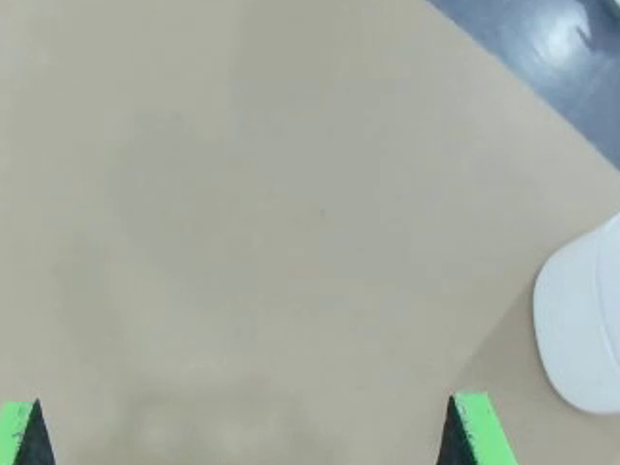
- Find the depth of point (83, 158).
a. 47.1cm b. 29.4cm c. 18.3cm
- a
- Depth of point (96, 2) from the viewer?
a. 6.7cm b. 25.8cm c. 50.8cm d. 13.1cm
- c
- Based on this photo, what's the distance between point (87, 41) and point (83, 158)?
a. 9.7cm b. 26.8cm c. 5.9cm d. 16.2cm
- a
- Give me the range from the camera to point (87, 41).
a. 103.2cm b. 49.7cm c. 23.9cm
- b
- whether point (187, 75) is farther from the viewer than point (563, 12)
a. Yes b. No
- b
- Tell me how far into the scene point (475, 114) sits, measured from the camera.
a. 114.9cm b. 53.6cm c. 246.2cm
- b
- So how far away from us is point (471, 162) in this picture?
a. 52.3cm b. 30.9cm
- a
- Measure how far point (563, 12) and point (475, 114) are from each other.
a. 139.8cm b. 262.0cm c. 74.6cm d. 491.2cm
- a
